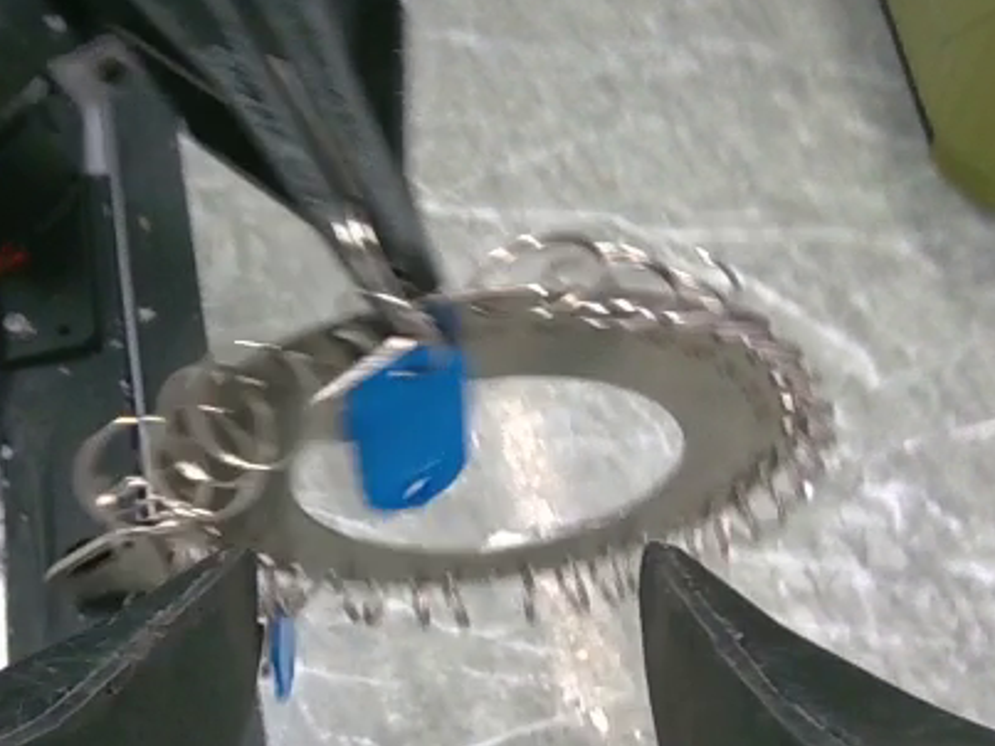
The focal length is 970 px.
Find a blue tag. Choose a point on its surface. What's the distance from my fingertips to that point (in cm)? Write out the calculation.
Where the fingertips would meet: pixel (445, 565), depth ~ 14.9 cm
Blue tag: pixel (408, 406), depth ~ 16.0 cm
Forward = object depth - fingertip depth = 16.0 - 14.9 = 1.1 cm
Right of the fingertips ~ -0.6 cm
Down from the fingertips ~ -2.5 cm
Distance = sqrt(forward**2 + right**2 + down**2) = sqrt(1.1**2 + (-0.6)**2 + (-2.5)**2) = 2.8 cm
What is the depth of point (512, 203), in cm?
51.8
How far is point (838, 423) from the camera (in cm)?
45.4
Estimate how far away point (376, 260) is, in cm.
15.1
